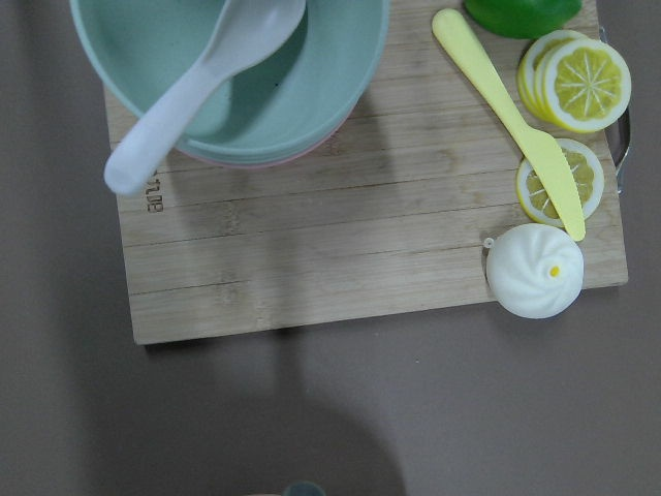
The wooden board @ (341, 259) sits 0.317 meters from the camera.
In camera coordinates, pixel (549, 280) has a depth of 0.285 meters.
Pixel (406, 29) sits 0.319 meters from the camera.
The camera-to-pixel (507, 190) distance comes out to 0.322 meters.
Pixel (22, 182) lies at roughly 0.316 meters from the camera.
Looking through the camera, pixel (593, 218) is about 0.322 meters away.
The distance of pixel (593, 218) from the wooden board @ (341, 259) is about 0.173 meters.
